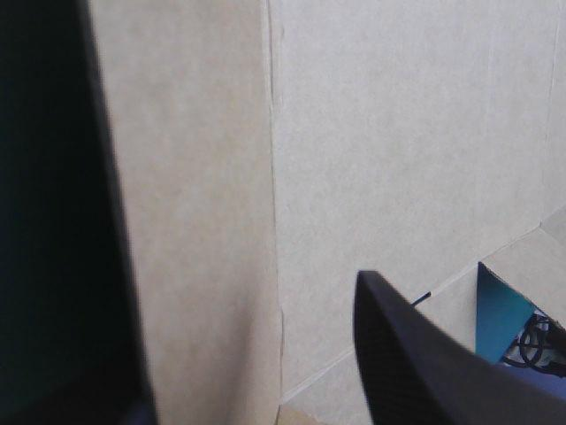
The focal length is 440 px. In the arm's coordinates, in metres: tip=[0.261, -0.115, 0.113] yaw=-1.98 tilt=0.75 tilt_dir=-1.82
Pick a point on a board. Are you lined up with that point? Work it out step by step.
Board: at (371, 133)
Spot straight below the gripper: (199, 261)
Offset right in the picture ≈ 0.098 m
Offset up in the picture ≈ 0.034 m
Picture right, in the arm's axes = (cos(yaw), sin(yaw)) = (cos(-1.98), sin(-1.98)) = (-0.398, -0.917)
Picture up, in the arm's axes = (-sin(yaw), cos(yaw)) = (0.917, -0.398)
Move = offset right × picture right + offset up × picture up = 0.098 × (-0.398, -0.917) + 0.034 × (0.917, -0.398) = (-0.008, -0.103) m
New position = tip + move = (0.261, -0.115) + (-0.008, -0.103) = (0.253, -0.218) m
Distance to move = √((-0.008)² + (-0.103)²) = 0.103 m
Lined up (within 0.02 m)? 0.103 ≥ 0.02, so no
